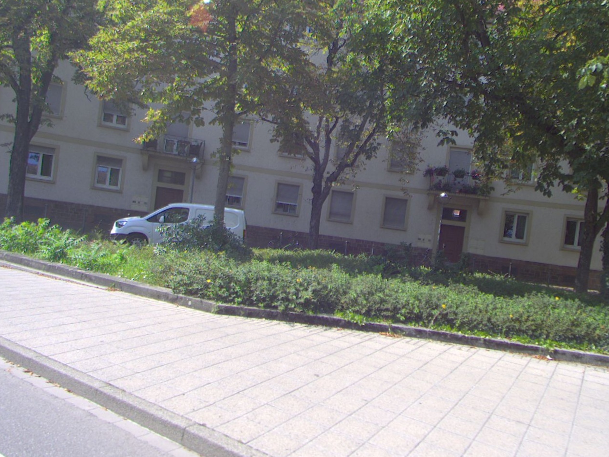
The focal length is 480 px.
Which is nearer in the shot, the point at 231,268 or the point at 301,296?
the point at 301,296

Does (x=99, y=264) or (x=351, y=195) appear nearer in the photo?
(x=99, y=264)

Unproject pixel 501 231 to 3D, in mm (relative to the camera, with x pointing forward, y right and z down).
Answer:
(24683, 10398, 126)

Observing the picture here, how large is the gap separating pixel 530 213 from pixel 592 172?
1604 cm

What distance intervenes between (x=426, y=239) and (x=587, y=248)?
786 centimetres

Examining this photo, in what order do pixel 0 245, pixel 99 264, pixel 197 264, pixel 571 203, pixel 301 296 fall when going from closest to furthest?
pixel 301 296
pixel 197 264
pixel 99 264
pixel 0 245
pixel 571 203

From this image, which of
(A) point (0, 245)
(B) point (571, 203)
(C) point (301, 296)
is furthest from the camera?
(B) point (571, 203)

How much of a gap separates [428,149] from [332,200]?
5.87 m

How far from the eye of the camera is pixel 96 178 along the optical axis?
24.6 meters

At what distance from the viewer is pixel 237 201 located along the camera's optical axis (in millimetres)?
26181

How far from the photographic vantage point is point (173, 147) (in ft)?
83.8

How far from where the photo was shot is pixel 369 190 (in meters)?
26.1

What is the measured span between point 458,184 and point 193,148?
1417cm

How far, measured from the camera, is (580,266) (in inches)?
800

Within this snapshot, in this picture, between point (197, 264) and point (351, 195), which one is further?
point (351, 195)

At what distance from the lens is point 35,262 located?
9258 millimetres

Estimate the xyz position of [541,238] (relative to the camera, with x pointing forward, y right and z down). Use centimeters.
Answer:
(2405, 1227, 53)

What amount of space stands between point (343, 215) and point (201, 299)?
1987cm

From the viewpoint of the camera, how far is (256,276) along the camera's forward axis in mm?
6947

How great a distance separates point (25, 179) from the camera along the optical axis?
23280 millimetres

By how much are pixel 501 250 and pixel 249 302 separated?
832 inches

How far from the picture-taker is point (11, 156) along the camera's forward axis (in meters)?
20.0

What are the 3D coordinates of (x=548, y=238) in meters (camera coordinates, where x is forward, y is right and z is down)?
(23.95, 12.59, 0.48)
